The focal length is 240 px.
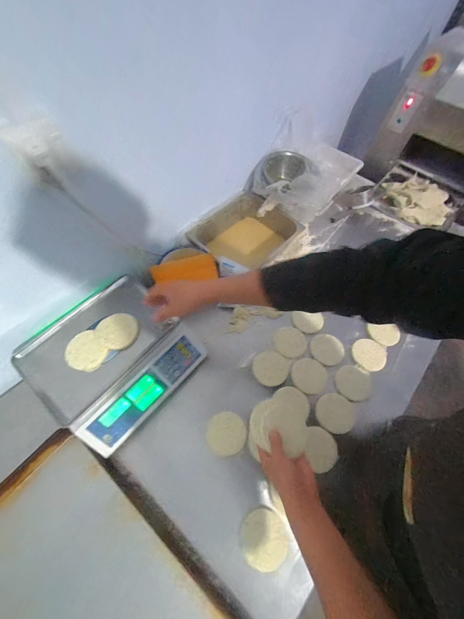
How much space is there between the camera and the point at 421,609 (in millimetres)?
295

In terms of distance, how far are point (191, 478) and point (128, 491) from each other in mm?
152

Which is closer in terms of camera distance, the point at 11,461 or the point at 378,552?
the point at 378,552

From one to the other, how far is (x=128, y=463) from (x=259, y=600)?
1.283ft

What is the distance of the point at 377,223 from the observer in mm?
1022

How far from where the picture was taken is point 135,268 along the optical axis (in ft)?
2.196

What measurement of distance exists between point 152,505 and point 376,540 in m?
0.463

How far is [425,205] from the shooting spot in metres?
1.014

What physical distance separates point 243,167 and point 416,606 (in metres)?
1.047

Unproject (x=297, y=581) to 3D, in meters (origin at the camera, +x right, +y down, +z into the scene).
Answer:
(0.141, 0.587, 0.509)

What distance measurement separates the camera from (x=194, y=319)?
28.27 inches

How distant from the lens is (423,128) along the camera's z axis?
3.319ft

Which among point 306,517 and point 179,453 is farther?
point 179,453

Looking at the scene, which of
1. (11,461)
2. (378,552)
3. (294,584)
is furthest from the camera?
(11,461)

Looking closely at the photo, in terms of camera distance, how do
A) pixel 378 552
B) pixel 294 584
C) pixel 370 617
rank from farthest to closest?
pixel 294 584 → pixel 378 552 → pixel 370 617

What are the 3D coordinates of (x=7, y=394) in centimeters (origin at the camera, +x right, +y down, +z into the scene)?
(-66.4, 25.2, 69.9)

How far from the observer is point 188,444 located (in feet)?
2.128

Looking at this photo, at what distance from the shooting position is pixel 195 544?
1.750 ft

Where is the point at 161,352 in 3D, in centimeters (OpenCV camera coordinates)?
(-18.3, 11.3, 61.4)

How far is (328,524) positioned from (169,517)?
1.222 feet

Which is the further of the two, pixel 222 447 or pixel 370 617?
pixel 222 447

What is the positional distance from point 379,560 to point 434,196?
1262 millimetres

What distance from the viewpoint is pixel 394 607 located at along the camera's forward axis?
30.0 cm
